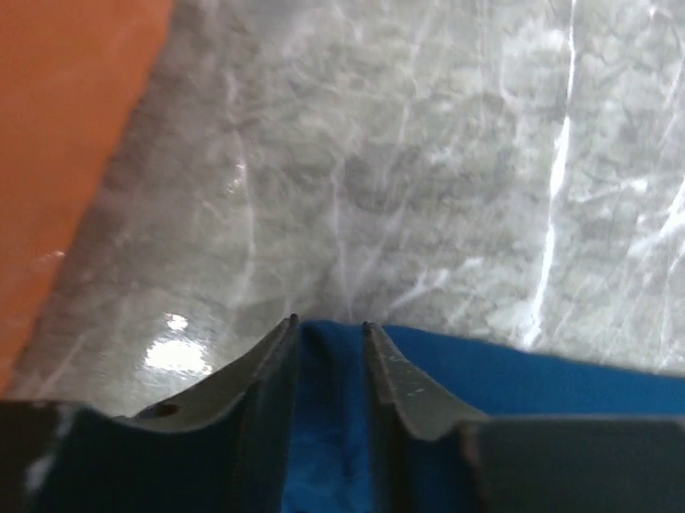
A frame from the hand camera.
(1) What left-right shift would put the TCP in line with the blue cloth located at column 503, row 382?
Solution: 7.3 centimeters to the right
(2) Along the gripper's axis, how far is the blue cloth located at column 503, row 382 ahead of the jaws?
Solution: 0.7 centimeters
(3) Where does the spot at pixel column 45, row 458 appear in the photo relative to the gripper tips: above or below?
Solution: below
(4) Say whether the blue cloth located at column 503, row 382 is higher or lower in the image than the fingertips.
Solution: lower
